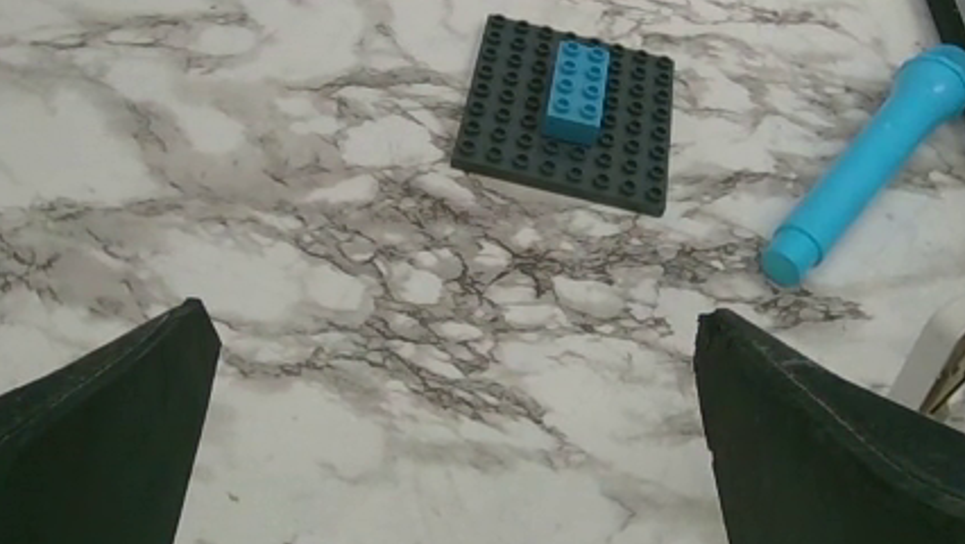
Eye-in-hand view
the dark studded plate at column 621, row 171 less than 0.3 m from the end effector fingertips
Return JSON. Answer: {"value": false}
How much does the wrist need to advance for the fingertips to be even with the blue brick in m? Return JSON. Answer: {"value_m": 0.33}
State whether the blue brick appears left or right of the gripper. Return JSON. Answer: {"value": "right"}
